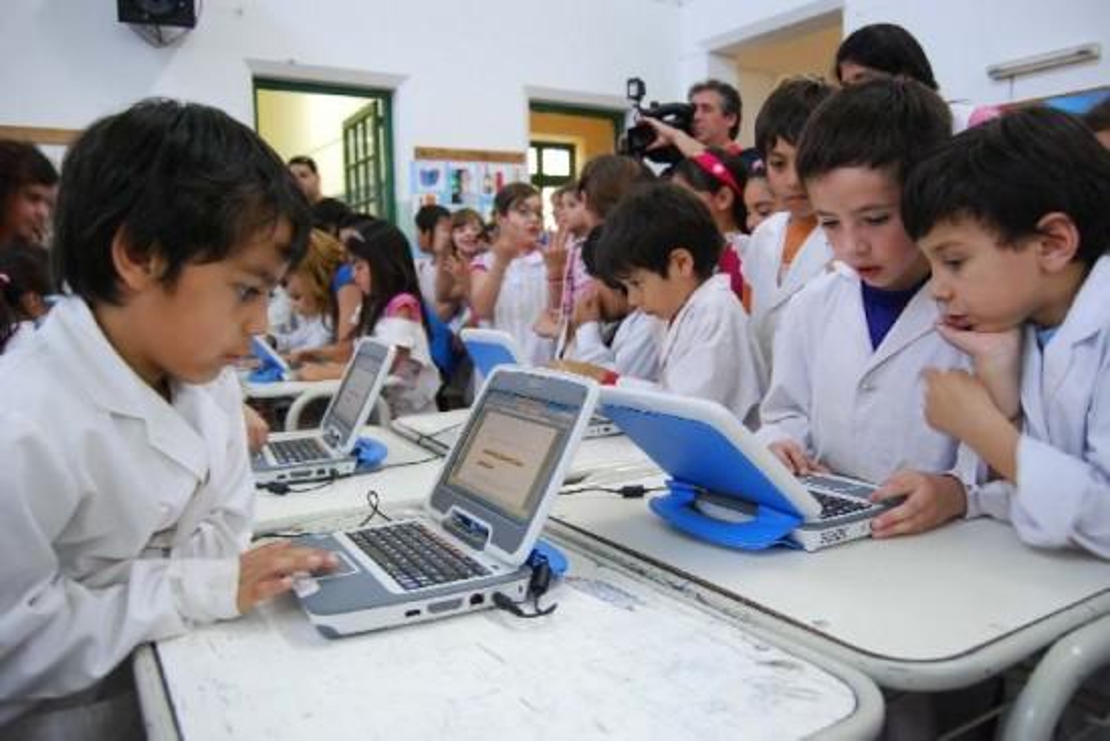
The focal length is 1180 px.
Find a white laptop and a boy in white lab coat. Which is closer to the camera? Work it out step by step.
White laptop: pixel (461, 515), depth ≈ 116.3 cm
Boy in white lab coat: pixel (868, 313), depth ≈ 140.4 cm
Compare the depths: 116.3 < 140.4
Closer: white laptop
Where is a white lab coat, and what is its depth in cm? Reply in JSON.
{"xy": [856, 382], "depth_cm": 138.4}
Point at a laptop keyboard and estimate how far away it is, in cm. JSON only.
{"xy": [416, 556], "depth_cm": 110.7}
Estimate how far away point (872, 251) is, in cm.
133.5
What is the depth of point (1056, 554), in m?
1.155
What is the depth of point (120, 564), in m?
1.059
